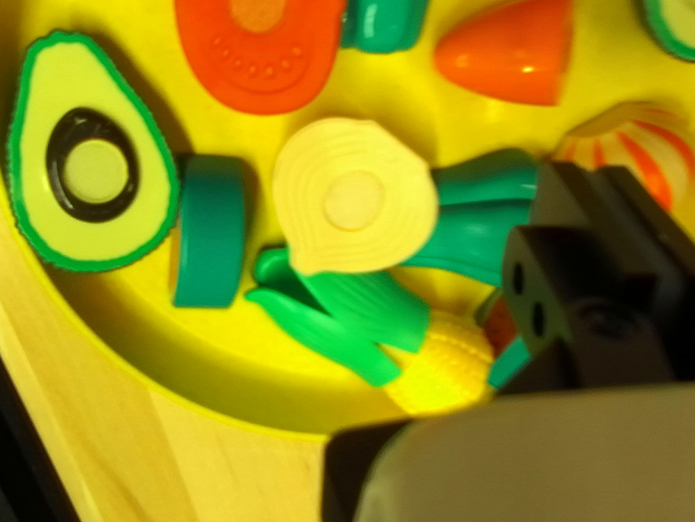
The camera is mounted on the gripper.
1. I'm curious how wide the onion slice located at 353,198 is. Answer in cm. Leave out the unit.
4.8
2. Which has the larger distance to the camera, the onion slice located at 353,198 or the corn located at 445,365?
onion slice
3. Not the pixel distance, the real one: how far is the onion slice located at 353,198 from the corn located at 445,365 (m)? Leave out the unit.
0.139
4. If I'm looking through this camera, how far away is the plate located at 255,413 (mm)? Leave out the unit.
274
